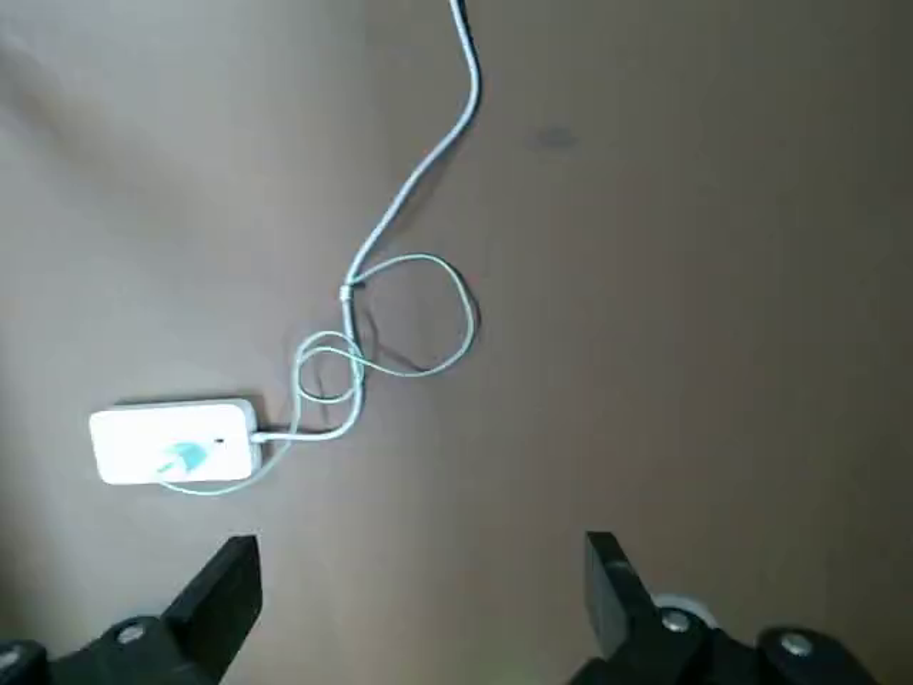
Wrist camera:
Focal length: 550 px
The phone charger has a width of 93 mm.
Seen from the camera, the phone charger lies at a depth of 622 mm.
